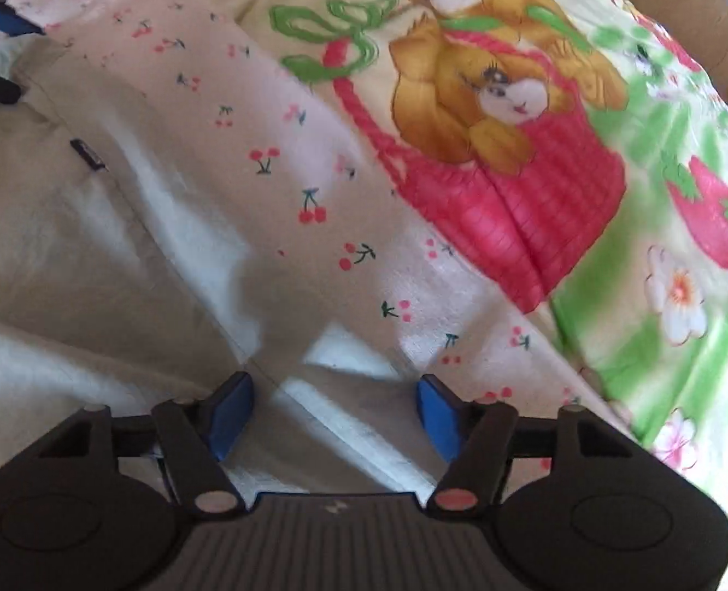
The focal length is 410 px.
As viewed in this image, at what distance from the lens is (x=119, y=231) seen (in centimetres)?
12.6

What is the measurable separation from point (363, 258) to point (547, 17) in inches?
10.94

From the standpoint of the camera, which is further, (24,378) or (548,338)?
(548,338)

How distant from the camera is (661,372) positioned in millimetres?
172

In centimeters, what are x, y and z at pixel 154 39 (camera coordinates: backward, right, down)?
(-16.6, -11.1, -13.9)

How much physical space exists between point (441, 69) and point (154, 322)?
0.217 metres

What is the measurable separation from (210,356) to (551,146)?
20.8 centimetres

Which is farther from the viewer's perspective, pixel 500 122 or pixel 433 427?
pixel 500 122

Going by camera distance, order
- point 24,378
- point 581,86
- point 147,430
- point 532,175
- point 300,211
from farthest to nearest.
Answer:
1. point 581,86
2. point 532,175
3. point 300,211
4. point 24,378
5. point 147,430

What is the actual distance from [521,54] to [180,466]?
0.302 metres

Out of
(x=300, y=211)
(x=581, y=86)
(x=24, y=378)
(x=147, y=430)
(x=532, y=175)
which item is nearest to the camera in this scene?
(x=147, y=430)

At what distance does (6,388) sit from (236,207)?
0.386 feet

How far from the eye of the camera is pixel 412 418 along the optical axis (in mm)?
147

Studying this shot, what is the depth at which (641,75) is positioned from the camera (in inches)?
12.55

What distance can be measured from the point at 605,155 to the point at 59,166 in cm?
29.6

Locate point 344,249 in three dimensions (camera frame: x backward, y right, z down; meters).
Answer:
(-0.173, -0.008, -0.019)

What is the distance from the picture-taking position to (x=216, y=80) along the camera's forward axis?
17.6 centimetres

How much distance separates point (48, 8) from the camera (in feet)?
0.593

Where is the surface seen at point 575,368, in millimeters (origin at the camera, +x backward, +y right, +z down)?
(-179, 105, 36)

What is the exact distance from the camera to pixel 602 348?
0.178 meters

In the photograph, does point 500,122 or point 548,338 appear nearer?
point 548,338

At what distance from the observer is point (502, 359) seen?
0.563 ft

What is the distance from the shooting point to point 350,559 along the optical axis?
0.046 meters
